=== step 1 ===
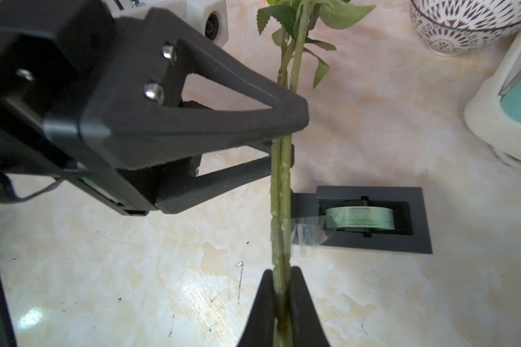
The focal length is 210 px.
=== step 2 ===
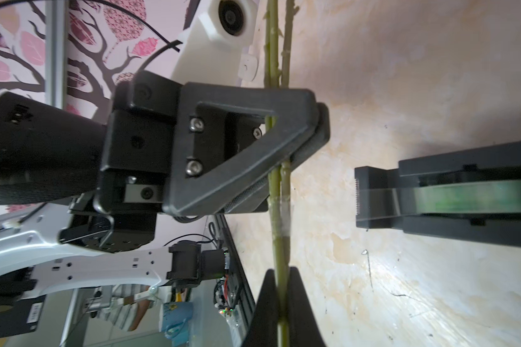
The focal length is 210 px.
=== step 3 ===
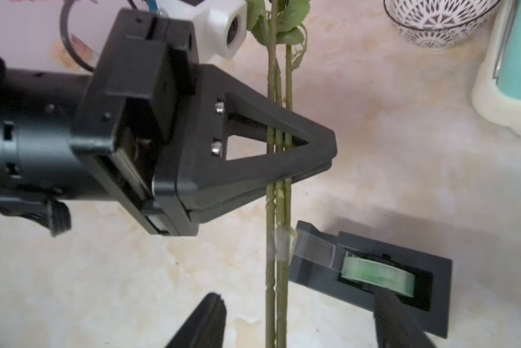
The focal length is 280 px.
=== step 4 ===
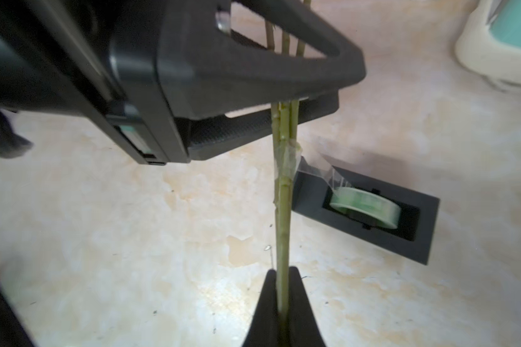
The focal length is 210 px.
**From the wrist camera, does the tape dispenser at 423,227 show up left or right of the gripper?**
right

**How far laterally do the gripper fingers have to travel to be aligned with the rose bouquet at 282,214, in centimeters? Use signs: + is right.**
-0.1

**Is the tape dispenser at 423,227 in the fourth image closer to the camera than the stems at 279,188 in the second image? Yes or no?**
No.

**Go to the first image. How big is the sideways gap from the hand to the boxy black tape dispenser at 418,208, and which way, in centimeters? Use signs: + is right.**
9.5

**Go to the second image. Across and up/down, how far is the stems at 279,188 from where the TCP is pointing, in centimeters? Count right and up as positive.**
(-0.2, 3.8)

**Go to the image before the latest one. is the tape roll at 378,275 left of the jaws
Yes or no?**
No.

